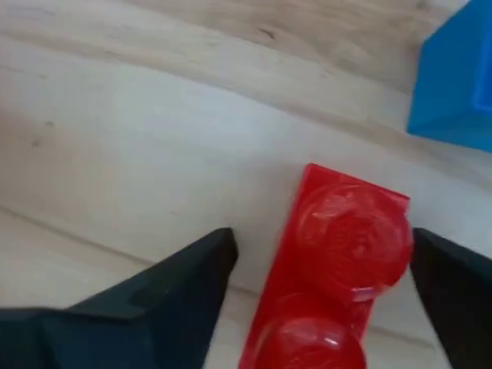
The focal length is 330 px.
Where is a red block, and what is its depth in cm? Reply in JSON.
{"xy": [341, 255], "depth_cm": 7.4}
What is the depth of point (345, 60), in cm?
9.8
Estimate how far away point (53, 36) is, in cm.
9.2
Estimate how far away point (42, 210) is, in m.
0.094
